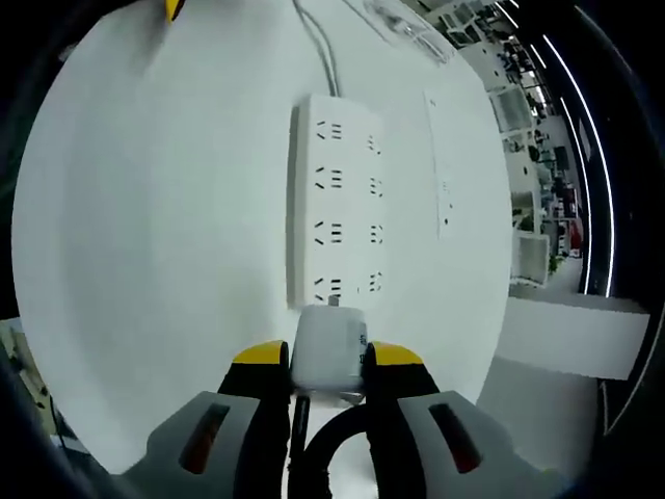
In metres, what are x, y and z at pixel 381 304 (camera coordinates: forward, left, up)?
(0.258, -0.062, -0.066)

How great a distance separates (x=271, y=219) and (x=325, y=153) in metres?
0.075

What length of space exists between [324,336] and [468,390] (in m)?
0.747

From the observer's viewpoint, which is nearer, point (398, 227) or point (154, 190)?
point (154, 190)

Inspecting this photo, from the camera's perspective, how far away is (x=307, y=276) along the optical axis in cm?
17.8

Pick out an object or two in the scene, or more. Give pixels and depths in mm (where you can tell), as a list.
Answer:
- power strip (336, 197): 183 mm
- white charger (330, 349): 94 mm
- black cable (327, 451)

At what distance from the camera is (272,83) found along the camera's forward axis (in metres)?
0.171

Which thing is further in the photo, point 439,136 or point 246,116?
point 439,136

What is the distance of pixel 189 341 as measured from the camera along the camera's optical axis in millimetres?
143

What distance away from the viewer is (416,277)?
28.9 cm

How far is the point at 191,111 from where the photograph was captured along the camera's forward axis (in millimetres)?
131

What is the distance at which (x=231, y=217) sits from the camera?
0.537 feet

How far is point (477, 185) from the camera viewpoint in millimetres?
400

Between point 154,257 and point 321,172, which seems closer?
point 154,257

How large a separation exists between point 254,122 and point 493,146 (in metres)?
0.712

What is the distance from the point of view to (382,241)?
215mm

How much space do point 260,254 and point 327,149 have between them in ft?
0.357

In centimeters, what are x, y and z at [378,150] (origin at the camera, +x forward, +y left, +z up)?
(20.7, -4.9, 10.3)
